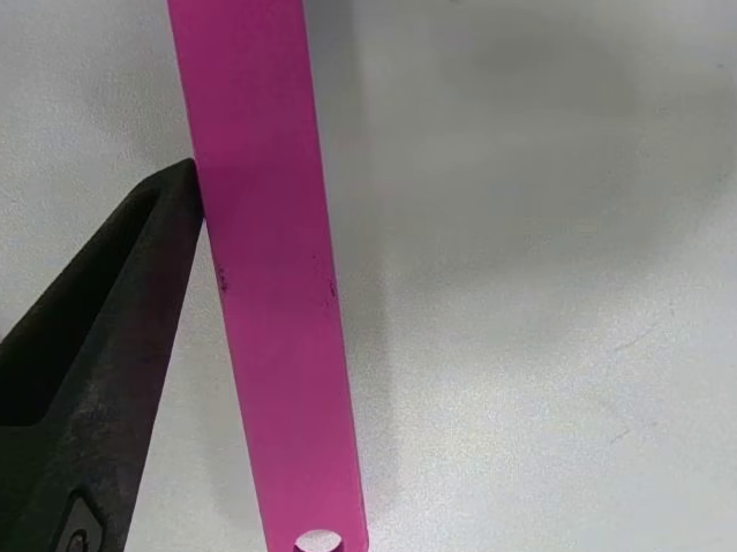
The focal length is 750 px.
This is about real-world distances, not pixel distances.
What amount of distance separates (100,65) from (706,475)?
152 millimetres

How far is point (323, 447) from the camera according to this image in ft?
0.48

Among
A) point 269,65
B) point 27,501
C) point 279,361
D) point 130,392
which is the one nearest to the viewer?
point 27,501

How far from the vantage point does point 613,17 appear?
0.411ft

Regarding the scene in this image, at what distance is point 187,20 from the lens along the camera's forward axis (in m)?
0.11

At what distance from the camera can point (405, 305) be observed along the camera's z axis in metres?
0.14

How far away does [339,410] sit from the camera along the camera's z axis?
0.14 m

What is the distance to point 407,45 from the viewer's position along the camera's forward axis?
12.5cm

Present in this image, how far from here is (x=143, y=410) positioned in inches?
3.88

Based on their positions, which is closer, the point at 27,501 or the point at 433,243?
the point at 27,501

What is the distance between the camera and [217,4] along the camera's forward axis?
113 millimetres

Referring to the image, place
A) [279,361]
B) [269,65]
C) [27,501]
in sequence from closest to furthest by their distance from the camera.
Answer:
[27,501]
[269,65]
[279,361]

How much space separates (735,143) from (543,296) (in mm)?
48

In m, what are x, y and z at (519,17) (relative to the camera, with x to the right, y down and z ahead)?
(0.026, -0.045, 0.124)

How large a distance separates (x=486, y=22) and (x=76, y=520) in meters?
0.10

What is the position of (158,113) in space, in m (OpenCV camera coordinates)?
(-0.035, -0.027, 0.126)

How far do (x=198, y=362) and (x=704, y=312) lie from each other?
0.336 ft

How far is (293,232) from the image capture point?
128mm

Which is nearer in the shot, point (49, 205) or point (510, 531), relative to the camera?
point (49, 205)

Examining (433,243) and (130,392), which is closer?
(130,392)

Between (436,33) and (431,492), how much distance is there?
0.10m

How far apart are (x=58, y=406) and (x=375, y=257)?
0.07 metres

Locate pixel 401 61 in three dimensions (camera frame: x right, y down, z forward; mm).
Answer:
(6, -37, 126)
